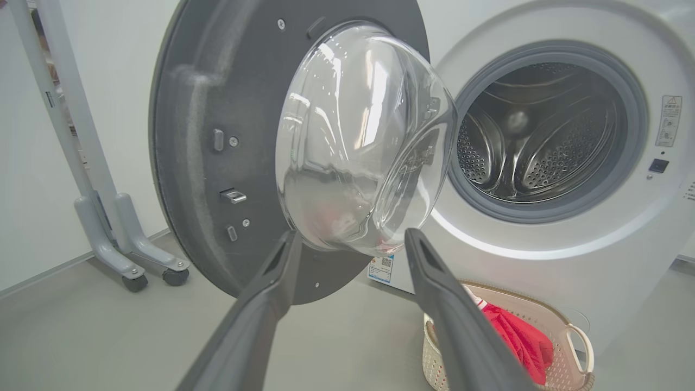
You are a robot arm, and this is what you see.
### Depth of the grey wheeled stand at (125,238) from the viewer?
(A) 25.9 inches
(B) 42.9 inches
(A)

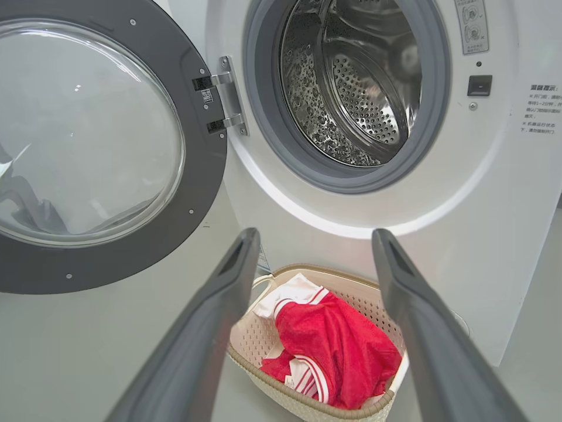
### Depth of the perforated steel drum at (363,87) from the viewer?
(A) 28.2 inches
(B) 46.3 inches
(A)

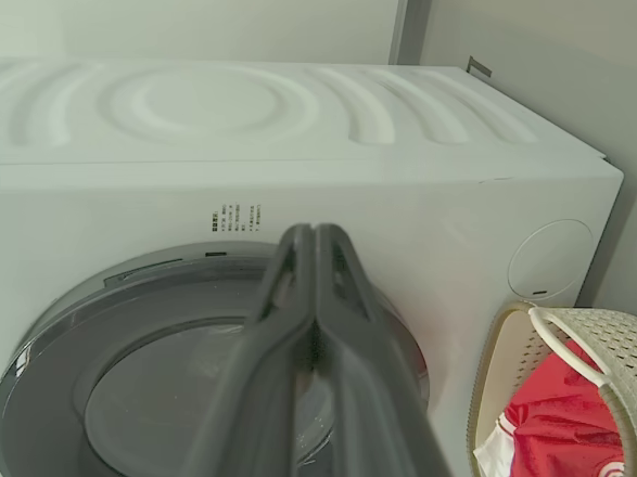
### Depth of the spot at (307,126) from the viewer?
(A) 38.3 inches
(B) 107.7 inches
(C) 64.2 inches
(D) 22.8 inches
(D)

